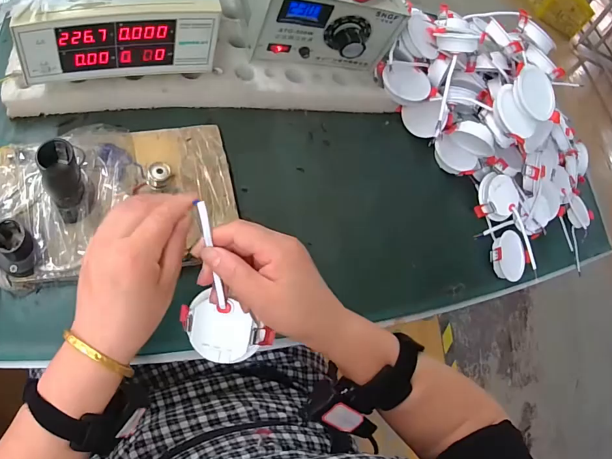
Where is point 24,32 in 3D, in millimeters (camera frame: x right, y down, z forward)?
(-257, -192, 277)

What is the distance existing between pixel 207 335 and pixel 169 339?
5.4cm

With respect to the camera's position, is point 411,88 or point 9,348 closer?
point 9,348

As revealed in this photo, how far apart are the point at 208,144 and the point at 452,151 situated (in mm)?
365

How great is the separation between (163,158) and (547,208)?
0.605m

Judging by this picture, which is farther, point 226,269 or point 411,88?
point 411,88

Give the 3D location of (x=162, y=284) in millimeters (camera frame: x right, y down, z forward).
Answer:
(-103, 41, 275)

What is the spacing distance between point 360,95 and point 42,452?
0.566 meters

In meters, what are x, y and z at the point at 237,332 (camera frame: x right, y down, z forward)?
(-0.057, 0.090, 0.336)

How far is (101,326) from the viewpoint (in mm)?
252

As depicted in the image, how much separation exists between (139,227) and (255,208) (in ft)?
0.683

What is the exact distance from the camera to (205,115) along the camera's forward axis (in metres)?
0.474

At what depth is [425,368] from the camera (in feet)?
1.040

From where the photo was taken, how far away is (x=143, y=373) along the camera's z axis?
480 mm

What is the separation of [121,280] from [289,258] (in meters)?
0.123

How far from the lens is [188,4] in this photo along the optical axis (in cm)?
34.0

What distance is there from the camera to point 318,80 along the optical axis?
0.526 metres

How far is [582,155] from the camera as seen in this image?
0.719m

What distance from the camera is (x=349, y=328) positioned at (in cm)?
31.1

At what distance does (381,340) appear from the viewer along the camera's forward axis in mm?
317
